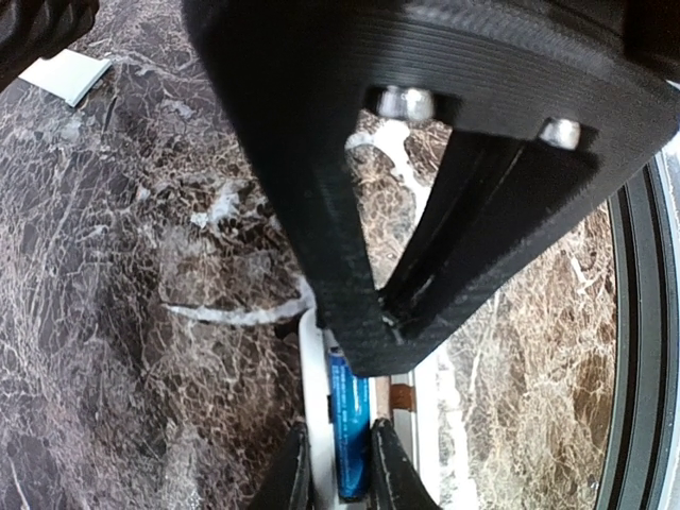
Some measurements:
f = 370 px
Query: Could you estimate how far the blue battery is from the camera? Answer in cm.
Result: 8.8
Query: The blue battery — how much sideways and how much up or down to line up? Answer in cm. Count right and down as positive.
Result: (0.3, -1.6)
